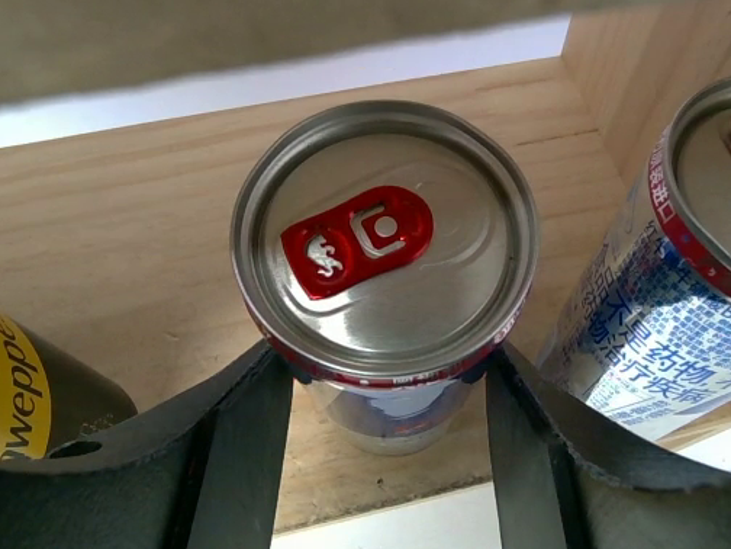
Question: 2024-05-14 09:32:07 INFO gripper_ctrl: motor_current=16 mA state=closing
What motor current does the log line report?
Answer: The log line reports a motor current of 16 mA.

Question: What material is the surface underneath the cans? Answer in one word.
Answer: Wood

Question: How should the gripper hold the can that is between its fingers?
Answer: Gently by the sides, kept upright.

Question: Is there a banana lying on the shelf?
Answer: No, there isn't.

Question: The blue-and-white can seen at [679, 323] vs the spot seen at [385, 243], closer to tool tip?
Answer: The spot seen at [385, 243]

